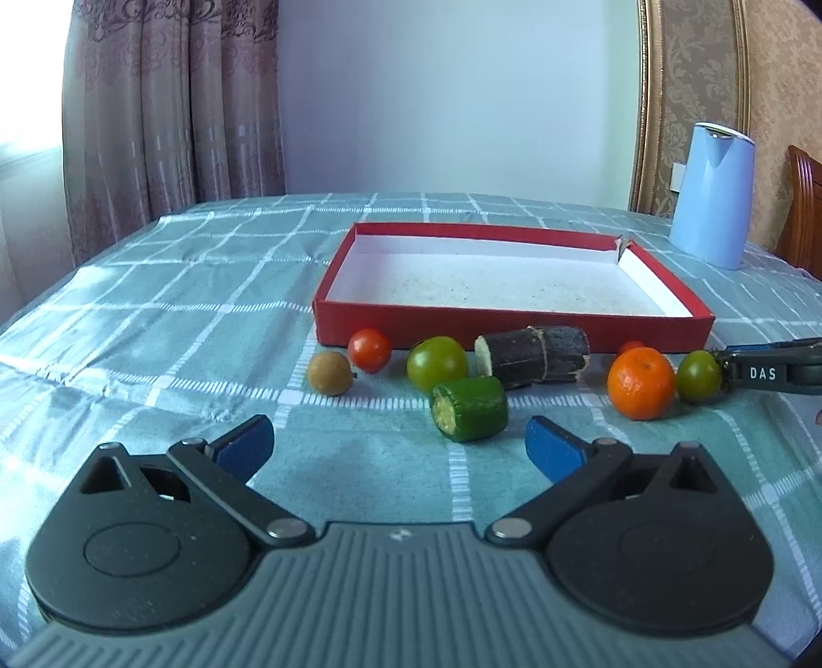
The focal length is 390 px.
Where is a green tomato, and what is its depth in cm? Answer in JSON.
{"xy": [436, 363], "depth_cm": 20.8}
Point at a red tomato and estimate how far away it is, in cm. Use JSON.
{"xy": [369, 349], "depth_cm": 23.1}
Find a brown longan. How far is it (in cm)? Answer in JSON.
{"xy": [330, 373], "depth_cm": 21.0}
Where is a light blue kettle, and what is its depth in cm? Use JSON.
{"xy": [714, 195], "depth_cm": 43.7}
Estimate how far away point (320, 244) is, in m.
0.444
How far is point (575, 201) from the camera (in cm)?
112.2
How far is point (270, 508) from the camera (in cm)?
6.7
